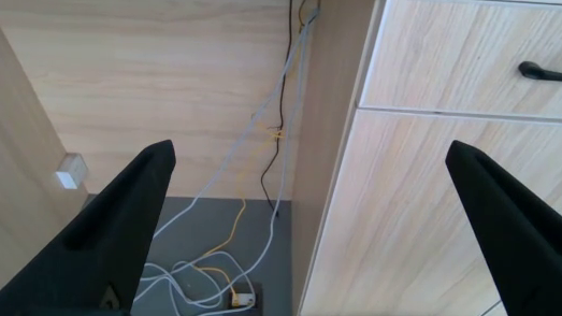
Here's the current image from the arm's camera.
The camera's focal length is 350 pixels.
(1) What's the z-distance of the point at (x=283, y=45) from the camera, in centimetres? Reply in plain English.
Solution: In camera coordinates, the point at (x=283, y=45) has a depth of 89.1 cm.
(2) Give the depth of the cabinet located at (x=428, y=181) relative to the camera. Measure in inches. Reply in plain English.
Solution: The cabinet located at (x=428, y=181) appears at a camera distance of 19.1 in.
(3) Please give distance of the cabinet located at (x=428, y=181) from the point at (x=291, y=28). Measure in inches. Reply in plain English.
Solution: The point at (x=291, y=28) lies at a distance from the cabinet located at (x=428, y=181) of about 20.4 in.
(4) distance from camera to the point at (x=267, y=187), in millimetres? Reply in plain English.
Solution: Measured from the camera, the point at (x=267, y=187) is 1265 mm away.
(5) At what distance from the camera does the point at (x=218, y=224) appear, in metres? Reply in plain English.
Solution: The distance between the lens and the point at (x=218, y=224) is 1.226 m.
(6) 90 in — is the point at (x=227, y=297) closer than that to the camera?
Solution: Yes
